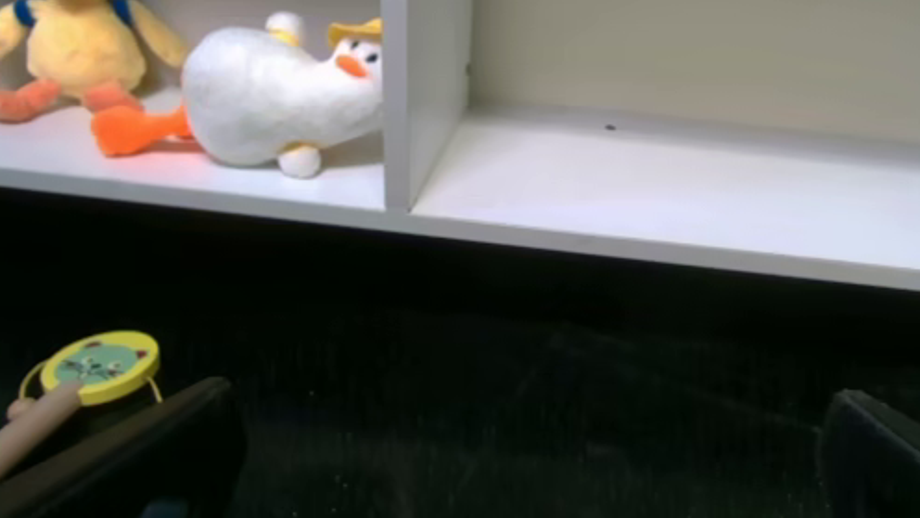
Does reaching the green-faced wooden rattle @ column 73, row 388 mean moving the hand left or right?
left
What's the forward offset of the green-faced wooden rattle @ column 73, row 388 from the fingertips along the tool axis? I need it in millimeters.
106
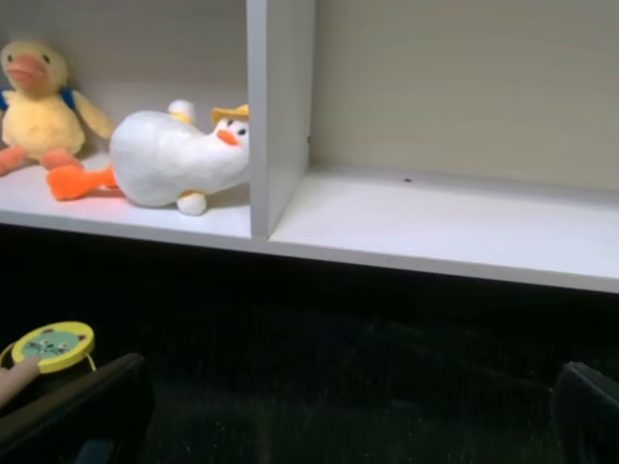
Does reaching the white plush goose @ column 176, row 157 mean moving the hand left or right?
left
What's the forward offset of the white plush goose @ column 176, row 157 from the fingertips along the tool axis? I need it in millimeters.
213
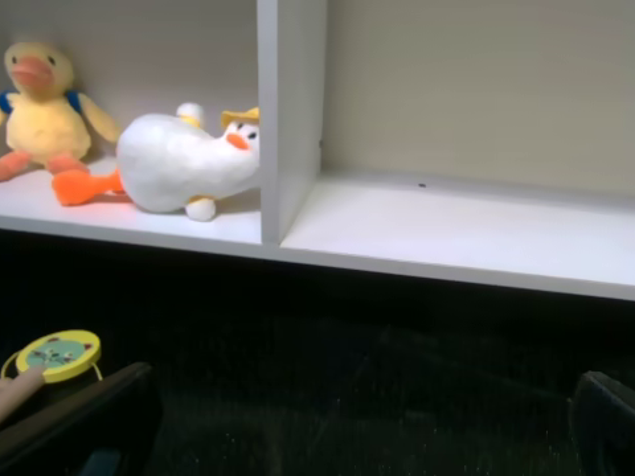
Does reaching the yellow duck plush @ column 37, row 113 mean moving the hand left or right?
left
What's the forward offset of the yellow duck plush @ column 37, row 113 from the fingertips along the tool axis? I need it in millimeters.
293
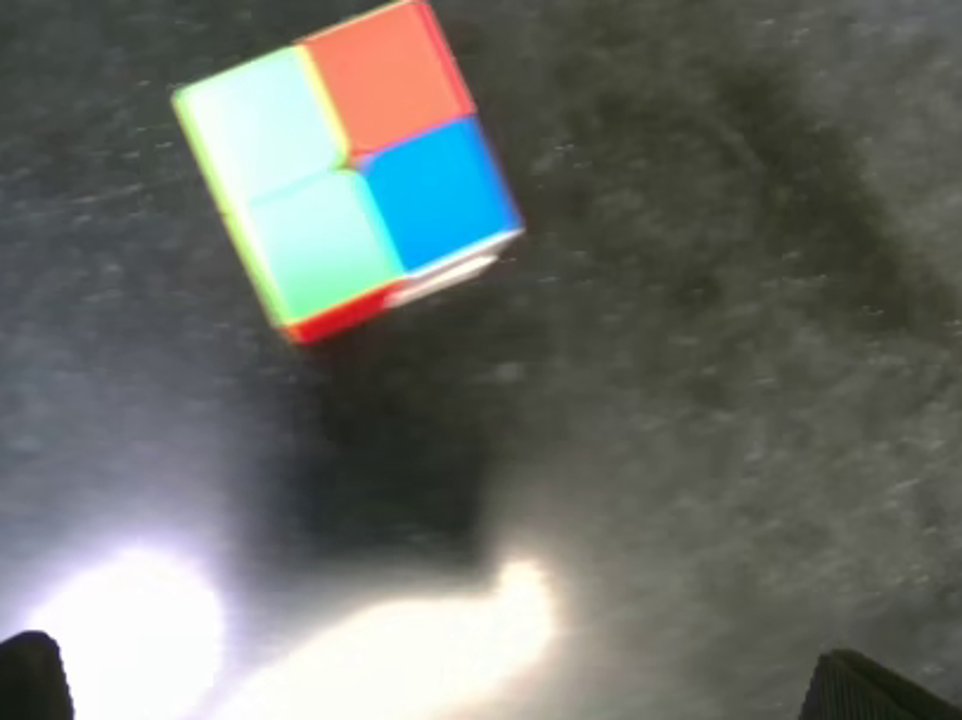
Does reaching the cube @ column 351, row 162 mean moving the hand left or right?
left
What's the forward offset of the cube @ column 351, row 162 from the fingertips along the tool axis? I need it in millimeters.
85
